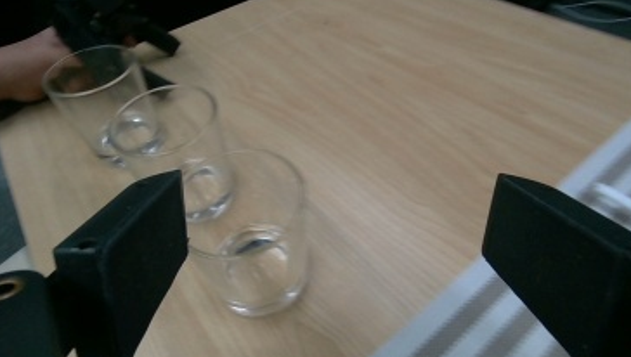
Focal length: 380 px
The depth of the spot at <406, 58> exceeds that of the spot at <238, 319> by 192 mm.
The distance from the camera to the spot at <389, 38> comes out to 462 mm.
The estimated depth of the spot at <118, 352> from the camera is 65 mm.
